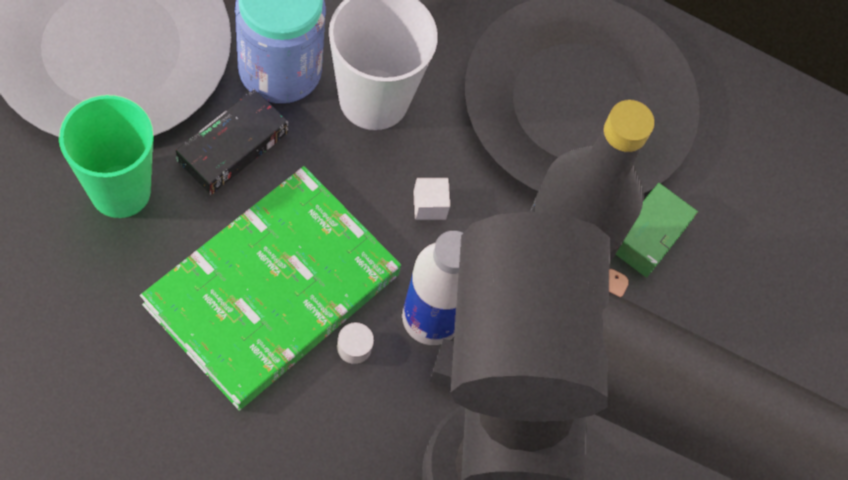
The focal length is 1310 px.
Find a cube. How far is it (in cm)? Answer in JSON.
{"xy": [431, 198], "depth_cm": 113.7}
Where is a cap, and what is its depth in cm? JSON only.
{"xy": [355, 343], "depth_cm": 108.5}
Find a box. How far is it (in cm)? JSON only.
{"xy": [232, 141], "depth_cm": 114.1}
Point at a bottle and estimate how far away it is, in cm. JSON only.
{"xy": [434, 291], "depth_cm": 101.1}
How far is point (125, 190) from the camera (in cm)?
106.8
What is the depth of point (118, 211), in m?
1.112
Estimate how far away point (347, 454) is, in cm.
106.9
